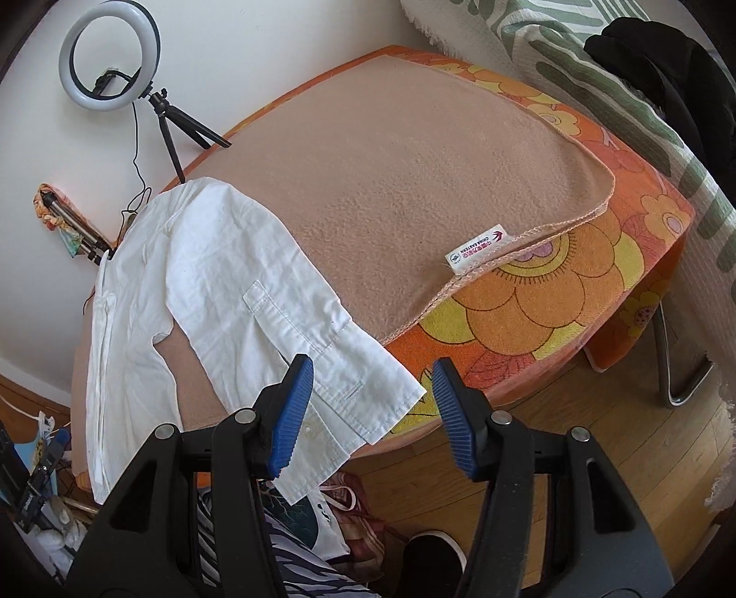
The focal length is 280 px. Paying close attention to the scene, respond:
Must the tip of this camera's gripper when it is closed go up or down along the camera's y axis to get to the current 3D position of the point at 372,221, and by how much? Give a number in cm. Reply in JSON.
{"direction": "up", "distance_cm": 8.7}

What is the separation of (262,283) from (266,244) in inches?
1.62

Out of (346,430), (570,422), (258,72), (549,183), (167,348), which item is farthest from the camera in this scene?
(258,72)

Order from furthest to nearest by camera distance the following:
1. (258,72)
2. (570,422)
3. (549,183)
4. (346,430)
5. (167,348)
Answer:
(258,72) → (570,422) → (167,348) → (549,183) → (346,430)

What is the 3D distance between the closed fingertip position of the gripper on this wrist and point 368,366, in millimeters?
25

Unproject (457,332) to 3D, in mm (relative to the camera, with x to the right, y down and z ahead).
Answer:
(49, 23, 151)

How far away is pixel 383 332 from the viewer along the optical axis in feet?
0.54

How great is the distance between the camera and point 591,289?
130mm

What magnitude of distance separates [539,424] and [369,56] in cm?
79.7

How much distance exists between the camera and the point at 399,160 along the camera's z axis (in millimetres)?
231

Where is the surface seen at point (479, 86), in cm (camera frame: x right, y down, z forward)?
(13.2, -24.4, 25.7)

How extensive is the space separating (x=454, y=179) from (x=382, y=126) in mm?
127

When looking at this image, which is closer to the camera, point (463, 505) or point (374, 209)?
point (374, 209)

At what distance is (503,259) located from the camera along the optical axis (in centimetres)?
15.1

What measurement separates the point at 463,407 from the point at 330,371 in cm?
9.5

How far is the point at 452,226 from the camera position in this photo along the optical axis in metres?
0.18

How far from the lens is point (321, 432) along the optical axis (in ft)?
0.48

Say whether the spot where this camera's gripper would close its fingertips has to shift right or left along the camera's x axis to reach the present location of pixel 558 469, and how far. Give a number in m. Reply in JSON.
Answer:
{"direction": "right", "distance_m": 0.054}

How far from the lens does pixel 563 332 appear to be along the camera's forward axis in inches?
5.06

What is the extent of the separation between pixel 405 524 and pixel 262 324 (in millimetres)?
472

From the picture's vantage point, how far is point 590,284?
0.13m

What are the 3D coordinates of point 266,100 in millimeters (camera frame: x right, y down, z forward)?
(-229, -424, 503)

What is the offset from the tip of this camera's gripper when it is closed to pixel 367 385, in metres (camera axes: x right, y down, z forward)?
(-0.001, 0.015, 0.020)

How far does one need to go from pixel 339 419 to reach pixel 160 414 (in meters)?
0.20

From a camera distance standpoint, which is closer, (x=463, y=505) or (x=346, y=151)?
(x=346, y=151)

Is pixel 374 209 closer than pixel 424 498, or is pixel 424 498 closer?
pixel 374 209

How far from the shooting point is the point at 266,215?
259 millimetres
